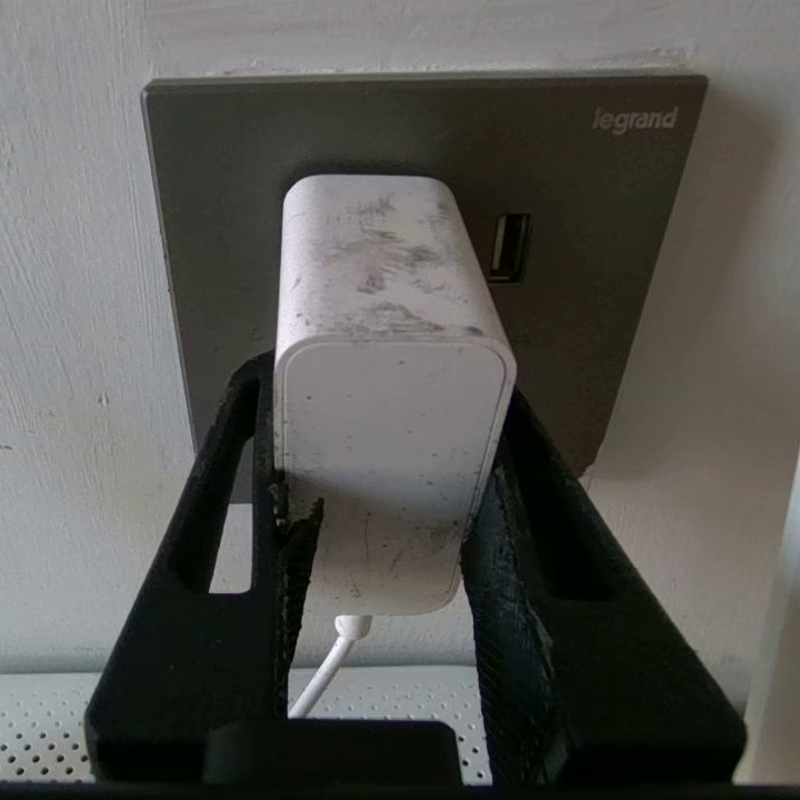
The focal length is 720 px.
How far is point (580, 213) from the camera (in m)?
0.120
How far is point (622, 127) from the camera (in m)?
0.113
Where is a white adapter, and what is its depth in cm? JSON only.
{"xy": [397, 368], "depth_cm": 9.0}
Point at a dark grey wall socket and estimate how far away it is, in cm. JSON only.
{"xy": [555, 148], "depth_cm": 11.4}
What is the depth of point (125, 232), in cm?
13.3
